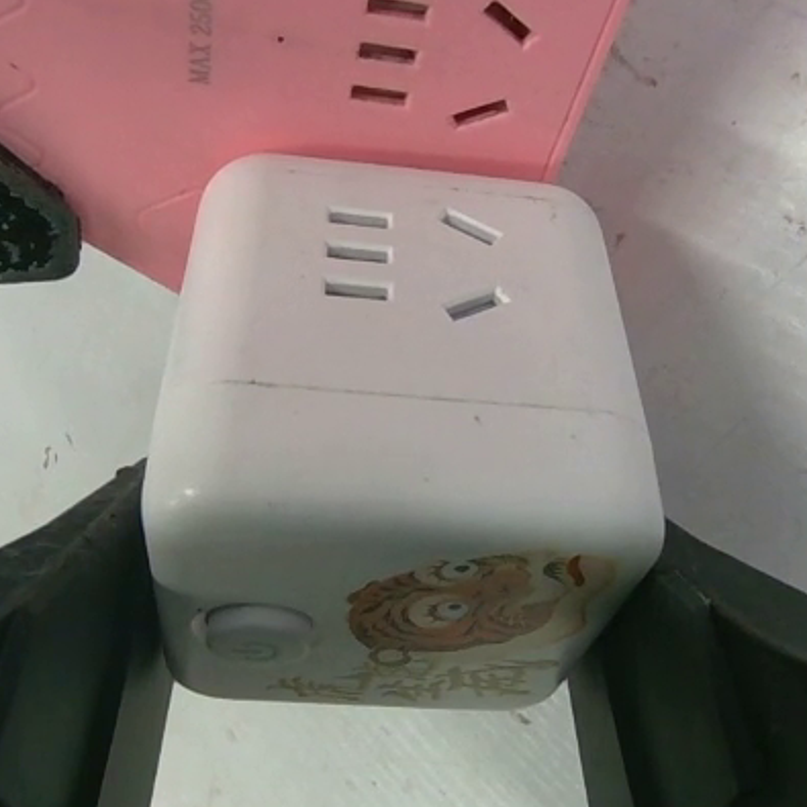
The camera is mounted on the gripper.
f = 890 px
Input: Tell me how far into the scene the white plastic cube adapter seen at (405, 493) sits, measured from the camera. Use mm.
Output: approx. 90 millimetres
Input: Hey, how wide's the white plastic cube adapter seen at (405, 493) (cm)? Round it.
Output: approx. 5 centimetres
